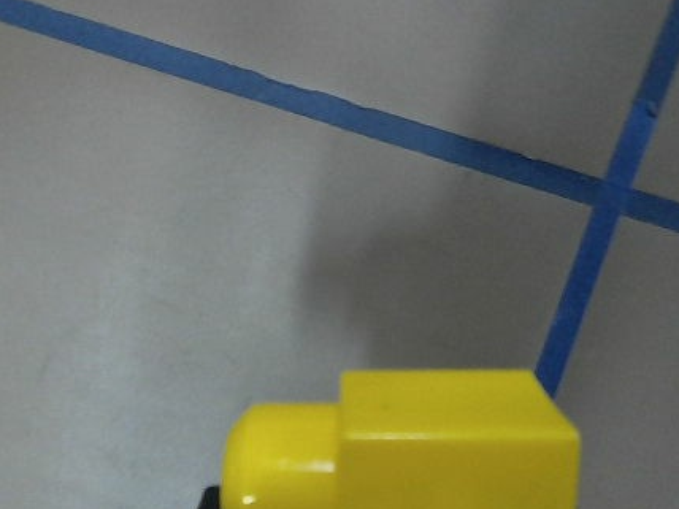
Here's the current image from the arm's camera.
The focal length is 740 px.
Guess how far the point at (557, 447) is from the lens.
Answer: 4.8 inches.
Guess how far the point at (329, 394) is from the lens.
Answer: 10.9 inches.
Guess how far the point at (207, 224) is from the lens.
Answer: 10.7 inches.
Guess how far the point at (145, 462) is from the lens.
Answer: 11.1 inches.
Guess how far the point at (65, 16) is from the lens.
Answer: 10.4 inches.
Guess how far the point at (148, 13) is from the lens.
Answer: 10.4 inches.
